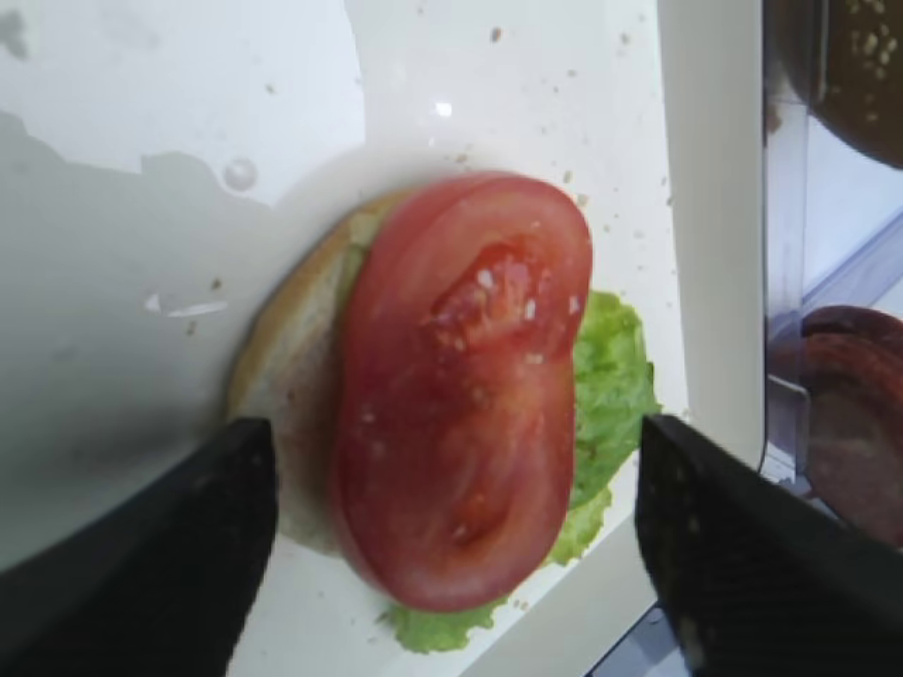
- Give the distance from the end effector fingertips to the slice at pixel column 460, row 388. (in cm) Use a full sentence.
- The slice at pixel column 460, row 388 is located 2.1 cm from the end effector's fingertips.
